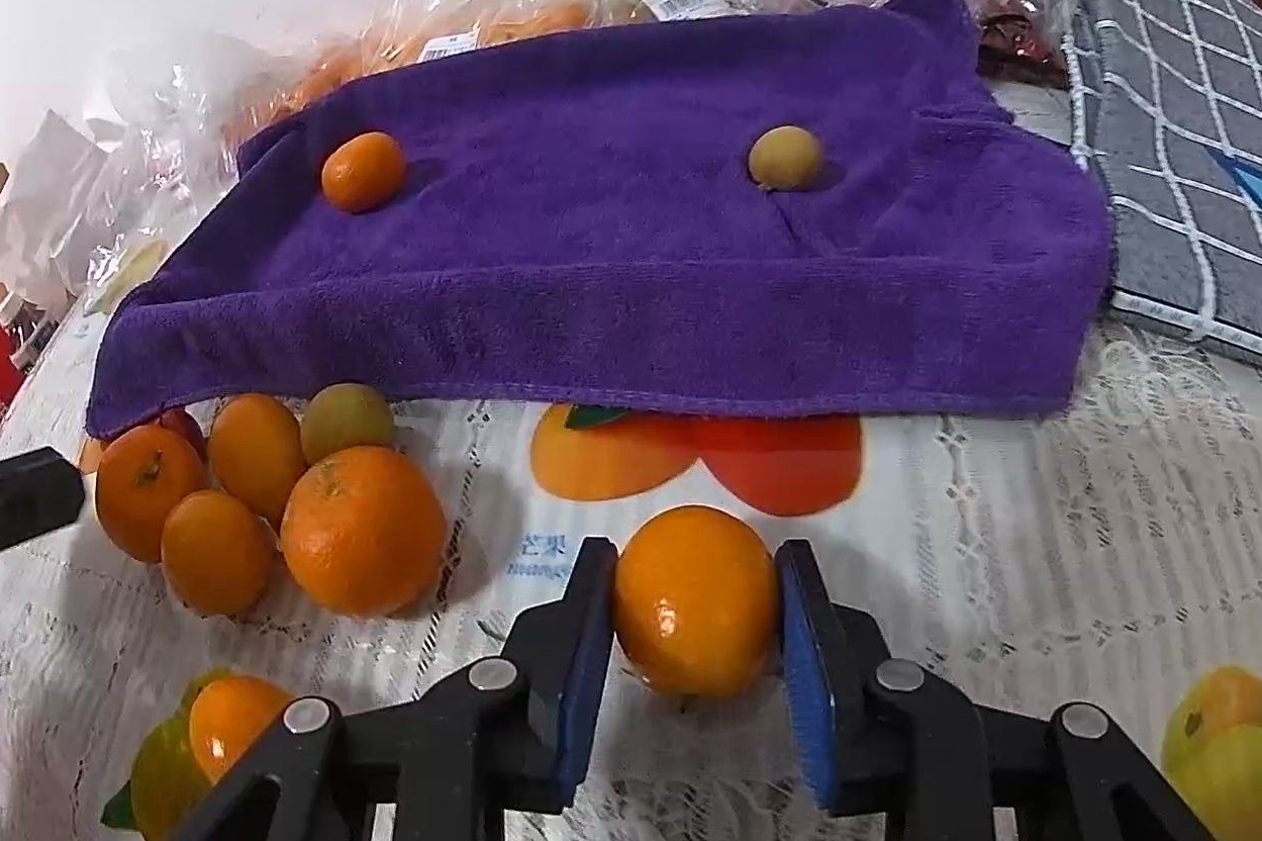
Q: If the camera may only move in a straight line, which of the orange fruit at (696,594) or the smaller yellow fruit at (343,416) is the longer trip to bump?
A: The smaller yellow fruit.
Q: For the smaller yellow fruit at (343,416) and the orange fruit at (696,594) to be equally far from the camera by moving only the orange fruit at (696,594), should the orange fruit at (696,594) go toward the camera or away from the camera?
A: Away from the camera.
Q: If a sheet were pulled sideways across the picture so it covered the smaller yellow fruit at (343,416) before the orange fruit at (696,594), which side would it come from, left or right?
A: Left.
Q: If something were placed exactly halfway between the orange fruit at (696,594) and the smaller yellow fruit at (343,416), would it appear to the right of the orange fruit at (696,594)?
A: No.
